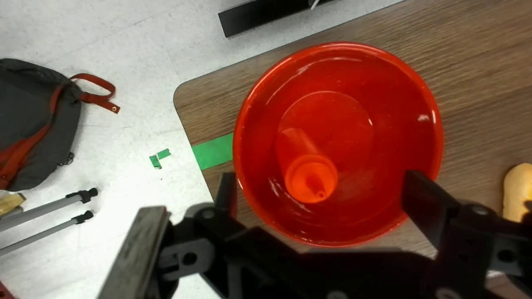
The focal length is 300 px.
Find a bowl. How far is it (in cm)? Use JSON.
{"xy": [386, 103], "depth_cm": 25.0}
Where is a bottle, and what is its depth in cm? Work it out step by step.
Location: (309, 170)
Edge pixels: (284, 182), (320, 150)
Apparent size = sqrt((320 - 284)**2 + (182 - 150)**2) = 48 px
Actual size ~ 3.2 cm
Depth = focal length * actual size / apparent size = 300 * 3.2 / 48 = 20.0 cm
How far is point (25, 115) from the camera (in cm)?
86.6
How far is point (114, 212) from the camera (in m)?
1.031
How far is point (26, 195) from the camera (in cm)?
102.0
